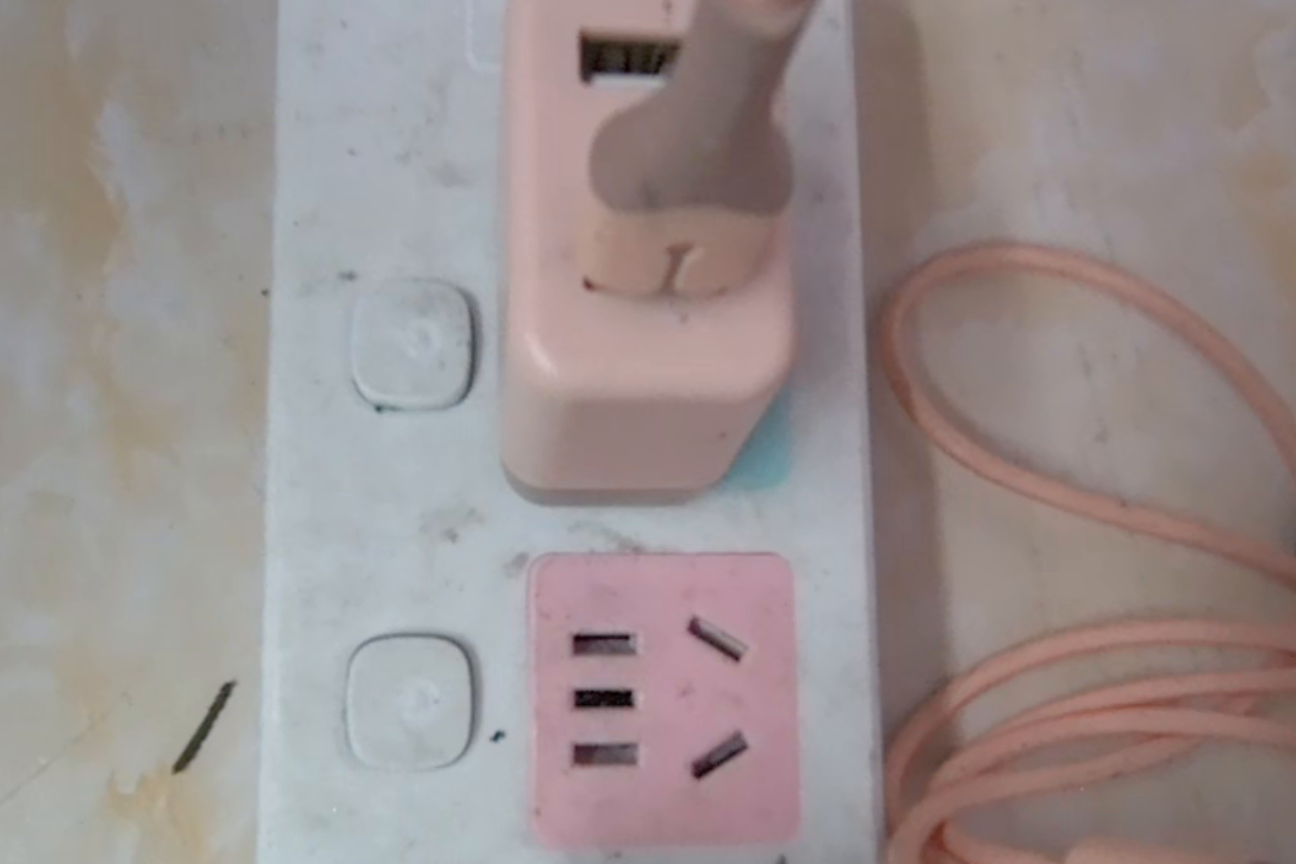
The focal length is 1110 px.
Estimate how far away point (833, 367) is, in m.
0.147
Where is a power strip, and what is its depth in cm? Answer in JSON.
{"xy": [437, 726], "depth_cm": 13.4}
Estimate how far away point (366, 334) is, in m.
0.139
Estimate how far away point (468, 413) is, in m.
0.141
